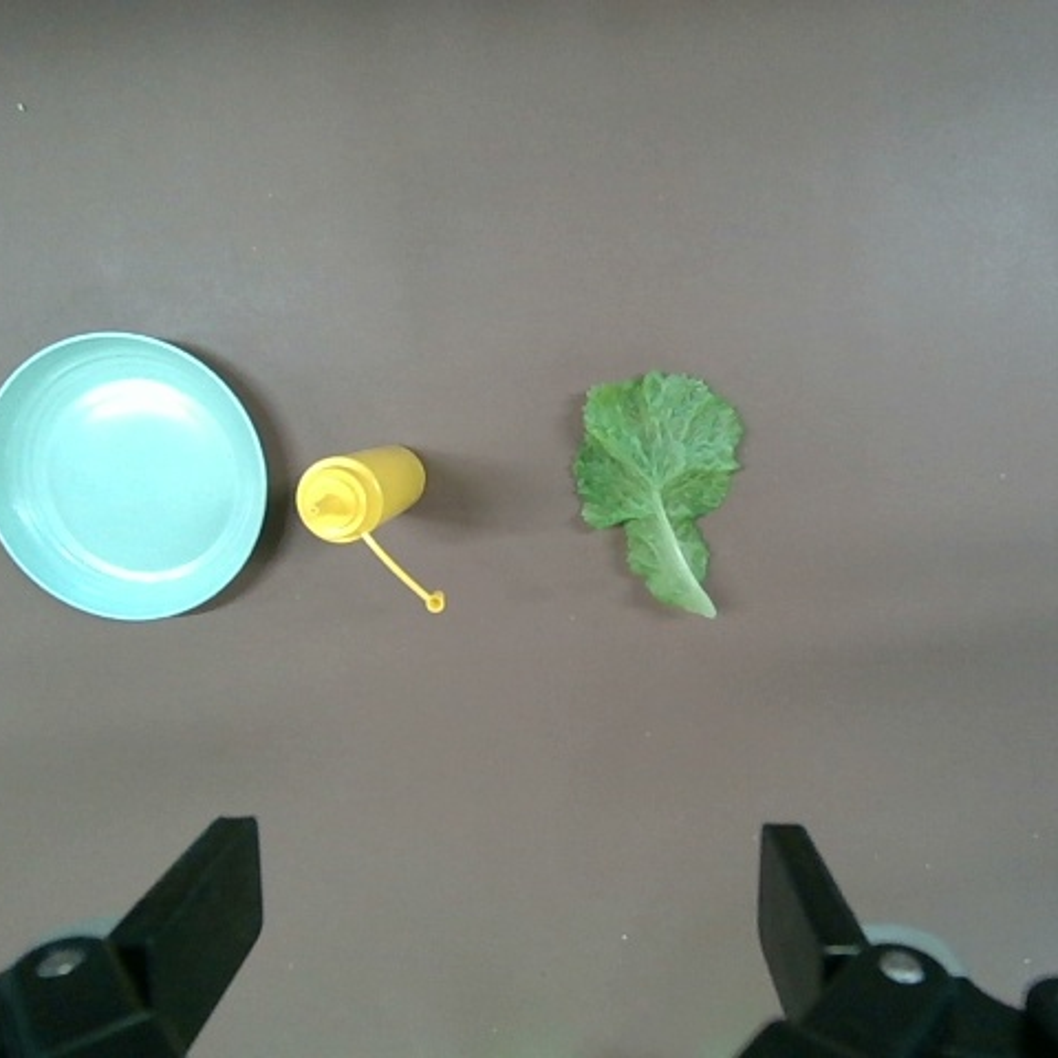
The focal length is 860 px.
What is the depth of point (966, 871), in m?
0.654
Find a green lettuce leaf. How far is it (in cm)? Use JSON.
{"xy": [653, 468], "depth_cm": 58.4}
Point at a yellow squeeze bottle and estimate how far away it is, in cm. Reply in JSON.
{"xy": [351, 494], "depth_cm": 45.6}
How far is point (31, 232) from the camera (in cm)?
57.9
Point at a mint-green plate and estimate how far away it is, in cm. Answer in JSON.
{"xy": [120, 463], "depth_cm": 60.0}
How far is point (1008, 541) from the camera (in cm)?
61.0
